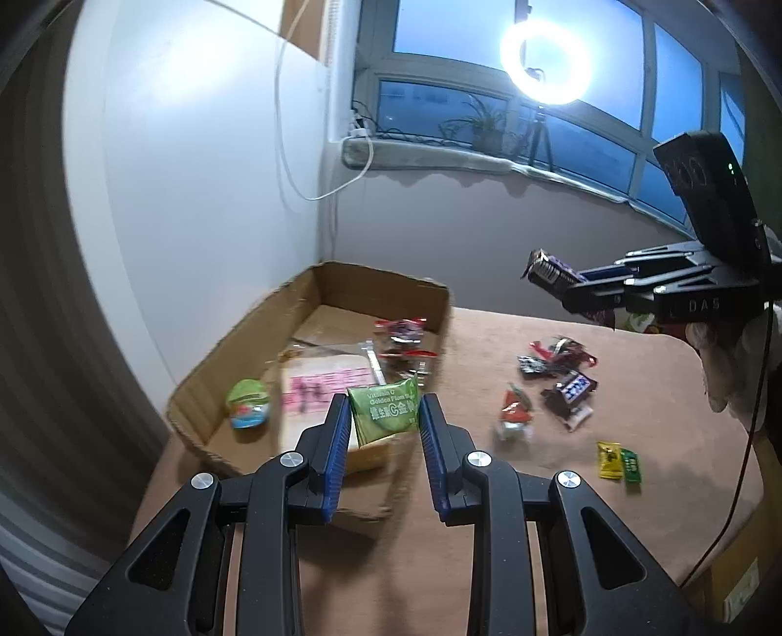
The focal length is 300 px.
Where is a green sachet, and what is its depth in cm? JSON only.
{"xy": [386, 409], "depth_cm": 12.4}
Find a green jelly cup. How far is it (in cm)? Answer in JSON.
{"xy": [248, 403], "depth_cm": 23.8}
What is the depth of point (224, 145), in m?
0.27
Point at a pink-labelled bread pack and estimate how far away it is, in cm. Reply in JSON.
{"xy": [324, 392], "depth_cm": 24.0}
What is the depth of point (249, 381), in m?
0.26
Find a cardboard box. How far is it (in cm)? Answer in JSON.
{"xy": [234, 352], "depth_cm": 25.9}
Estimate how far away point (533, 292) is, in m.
0.88
